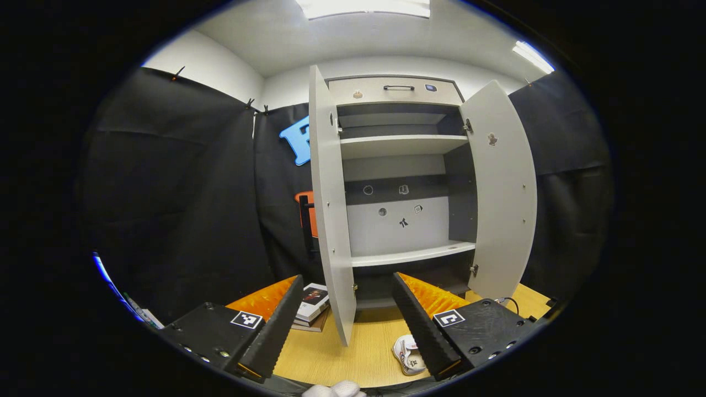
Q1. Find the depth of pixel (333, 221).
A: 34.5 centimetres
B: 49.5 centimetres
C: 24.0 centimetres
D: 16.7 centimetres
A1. A

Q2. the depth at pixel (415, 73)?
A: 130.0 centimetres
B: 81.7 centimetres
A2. A

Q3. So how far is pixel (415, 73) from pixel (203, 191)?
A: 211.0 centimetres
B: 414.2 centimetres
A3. A

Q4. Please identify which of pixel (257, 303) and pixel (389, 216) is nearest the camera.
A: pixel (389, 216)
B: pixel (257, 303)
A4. B

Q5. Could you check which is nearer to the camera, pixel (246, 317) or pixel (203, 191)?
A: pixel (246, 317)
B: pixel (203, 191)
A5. A

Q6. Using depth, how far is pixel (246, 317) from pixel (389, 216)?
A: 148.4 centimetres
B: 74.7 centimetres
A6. B

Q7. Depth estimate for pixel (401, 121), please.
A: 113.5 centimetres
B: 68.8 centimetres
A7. B

